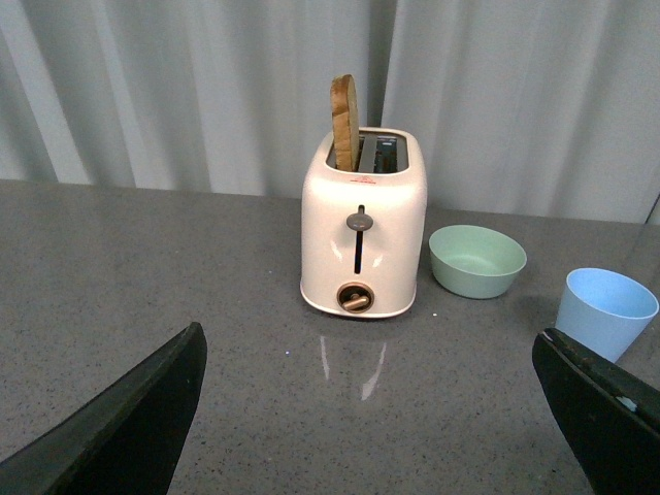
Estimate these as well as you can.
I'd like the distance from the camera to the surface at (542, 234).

654 mm

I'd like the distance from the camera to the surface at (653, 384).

395 mm

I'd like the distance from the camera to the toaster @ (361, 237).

387 mm

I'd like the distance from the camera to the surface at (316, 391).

378 mm

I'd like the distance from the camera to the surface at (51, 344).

425 mm

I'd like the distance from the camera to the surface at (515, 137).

636 mm

